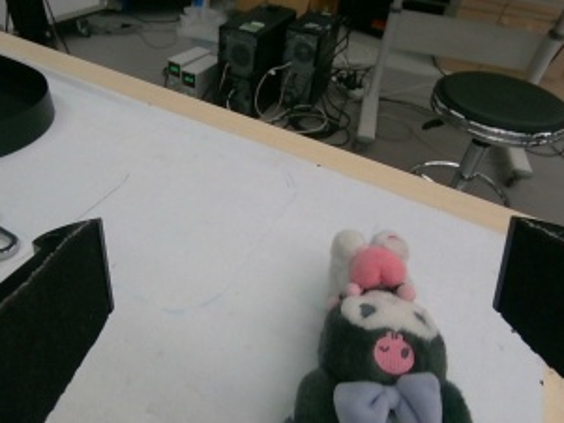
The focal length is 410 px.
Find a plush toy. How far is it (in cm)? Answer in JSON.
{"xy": [368, 264], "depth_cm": 22.4}
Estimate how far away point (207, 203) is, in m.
0.33
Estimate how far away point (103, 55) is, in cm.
214.3
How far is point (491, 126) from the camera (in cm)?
90.2
